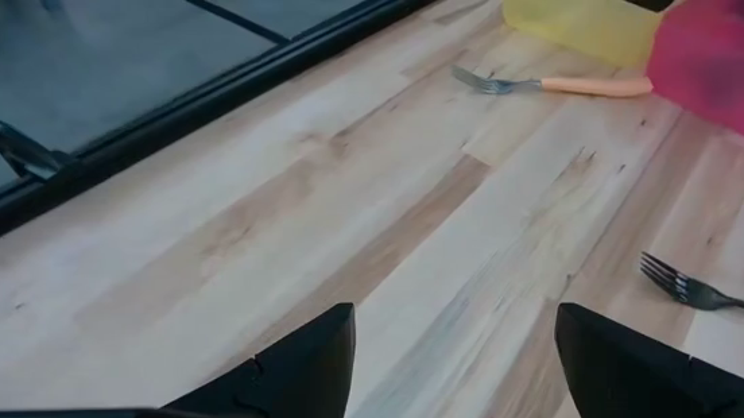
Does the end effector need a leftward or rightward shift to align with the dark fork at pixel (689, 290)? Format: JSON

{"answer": "right"}

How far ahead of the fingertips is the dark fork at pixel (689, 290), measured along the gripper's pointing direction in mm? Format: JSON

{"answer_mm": 172}

